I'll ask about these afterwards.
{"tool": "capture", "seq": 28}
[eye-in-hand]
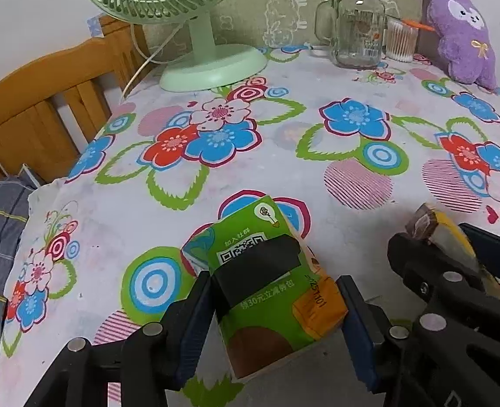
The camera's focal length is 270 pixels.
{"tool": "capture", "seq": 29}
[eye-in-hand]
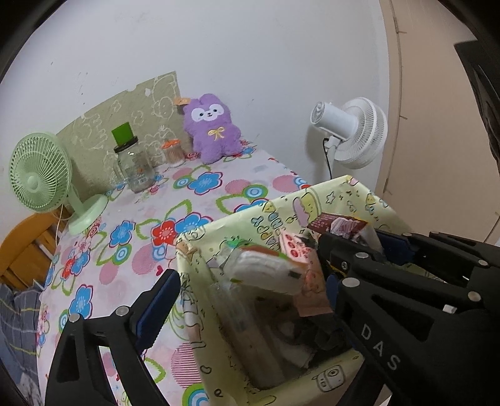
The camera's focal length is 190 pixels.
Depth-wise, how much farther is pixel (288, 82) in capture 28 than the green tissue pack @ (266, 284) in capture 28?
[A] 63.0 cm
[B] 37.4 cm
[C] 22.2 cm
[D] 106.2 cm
C
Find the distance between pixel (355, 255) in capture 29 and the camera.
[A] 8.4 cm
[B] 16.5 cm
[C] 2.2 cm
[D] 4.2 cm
A
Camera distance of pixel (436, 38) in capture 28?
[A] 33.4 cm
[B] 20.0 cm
A
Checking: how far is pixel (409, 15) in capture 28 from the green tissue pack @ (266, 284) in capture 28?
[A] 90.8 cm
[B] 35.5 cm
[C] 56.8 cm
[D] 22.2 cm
C
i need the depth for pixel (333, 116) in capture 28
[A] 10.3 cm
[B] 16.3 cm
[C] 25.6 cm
C
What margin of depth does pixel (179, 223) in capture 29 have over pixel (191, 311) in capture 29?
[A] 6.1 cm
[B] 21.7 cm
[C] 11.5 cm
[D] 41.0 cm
B
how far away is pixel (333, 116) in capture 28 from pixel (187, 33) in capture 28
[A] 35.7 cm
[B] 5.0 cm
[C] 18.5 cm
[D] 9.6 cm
A
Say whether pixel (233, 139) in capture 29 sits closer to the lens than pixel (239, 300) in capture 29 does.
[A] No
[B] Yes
A
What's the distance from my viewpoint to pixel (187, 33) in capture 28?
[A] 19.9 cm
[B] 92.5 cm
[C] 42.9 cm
C
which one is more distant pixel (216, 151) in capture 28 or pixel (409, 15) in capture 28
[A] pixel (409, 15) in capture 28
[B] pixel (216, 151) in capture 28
A
